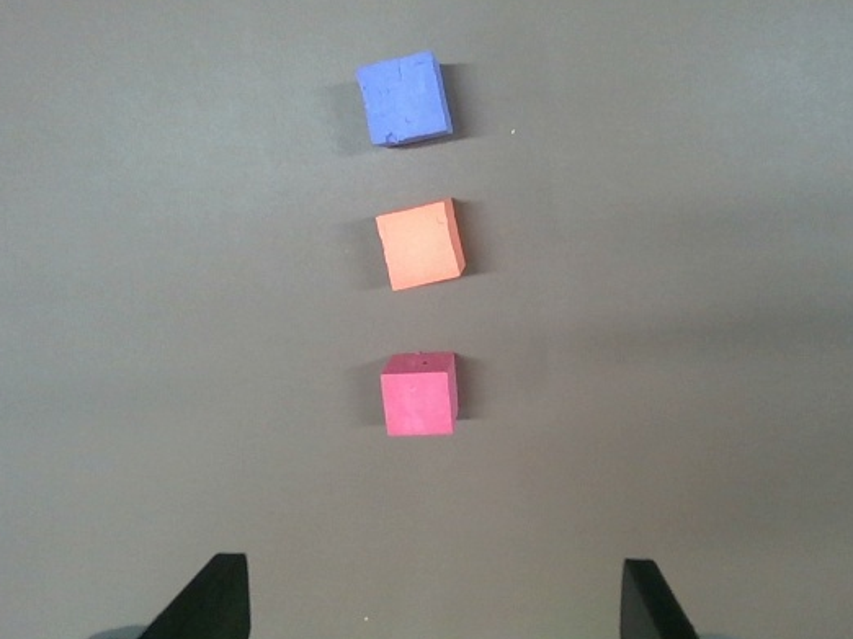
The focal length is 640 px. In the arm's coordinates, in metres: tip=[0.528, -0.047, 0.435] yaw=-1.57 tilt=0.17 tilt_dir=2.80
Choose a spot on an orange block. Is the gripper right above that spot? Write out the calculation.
Orange block: at (422, 237)
Going straight down, the gripper lands at: (491, 305)
Error right in the picture ≈ -0.053 m
Error up in the picture ≈ 0.068 m
Picture right, in the arm's axes = (cos(yaw), sin(yaw)) = (cos(-1.57), sin(-1.57)) = (0.001, -1.000)
Picture up, in the arm's axes = (-sin(yaw), cos(yaw)) = (1.000, 0.001)
Move = error right · picture right + error up · picture up = -0.053 · (0.001, -1.000) + 0.068 · (1.000, 0.001) = (0.068, 0.053) m
Target = tip + move = (0.528, -0.047) + (0.068, 0.053) = (0.596, 0.006) m
Distance to move = √(0.068² + 0.053²) = 0.086 m
Lined up (within 0.02 m)? 0.086 ≥ 0.02, so no
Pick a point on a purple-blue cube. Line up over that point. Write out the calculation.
Purple-blue cube: at (402, 90)
Going straight down, the gripper lands at: (491, 305)
Error right in the picture ≈ -0.064 m
Error up in the picture ≈ 0.181 m
Picture right, in the arm's axes = (cos(yaw), sin(yaw)) = (cos(-1.57), sin(-1.57)) = (0.001, -1.000)
Picture up, in the arm's axes = (-sin(yaw), cos(yaw)) = (1.000, 0.001)
Move = error right · picture right + error up · picture up = -0.064 · (0.001, -1.000) + 0.181 · (1.000, 0.001) = (0.181, 0.064) m
Target = tip + move = (0.528, -0.047) + (0.181, 0.064) = (0.709, 0.017) m
Distance to move = √(0.181² + 0.064²) = 0.192 m
Lined up before the move (within 0.02 m)? 0.192 ≥ 0.02, so no
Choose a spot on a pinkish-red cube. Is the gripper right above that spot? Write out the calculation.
Pinkish-red cube: at (417, 381)
Going straight down, the gripper lands at: (491, 305)
Error right in the picture ≈ -0.064 m
Error up in the picture ≈ -0.057 m
Picture right, in the arm's axes = (cos(yaw), sin(yaw)) = (cos(-1.57), sin(-1.57)) = (0.001, -1.000)
Picture up, in the arm's axes = (-sin(yaw), cos(yaw)) = (1.000, 0.001)
Move = error right · picture right + error up · picture up = -0.064 · (0.001, -1.000) + (-0.057) · (1.000, 0.001) = (-0.057, 0.064) m
Target = tip + move = (0.528, -0.047) + (-0.057, 0.064) = (0.471, 0.017) m
Distance to move = √((-0.057)² + 0.064²) = 0.086 m
Lined up (within 0.02 m)? 0.086 ≥ 0.02, so no
